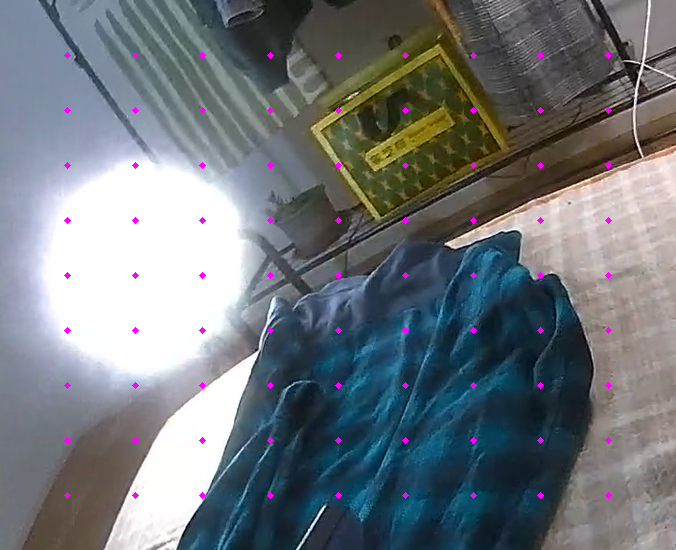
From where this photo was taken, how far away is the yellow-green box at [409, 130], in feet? Around 4.0 feet
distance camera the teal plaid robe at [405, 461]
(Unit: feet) Around 1.5 feet
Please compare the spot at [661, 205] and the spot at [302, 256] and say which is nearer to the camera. The spot at [661, 205]
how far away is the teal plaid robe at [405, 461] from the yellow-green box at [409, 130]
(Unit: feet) Around 3.0 feet
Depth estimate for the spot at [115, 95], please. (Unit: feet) Around 5.0 feet
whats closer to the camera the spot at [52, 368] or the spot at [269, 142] The spot at [269, 142]
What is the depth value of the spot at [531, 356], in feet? Around 1.5 feet
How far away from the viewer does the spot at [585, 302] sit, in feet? Around 1.6 feet
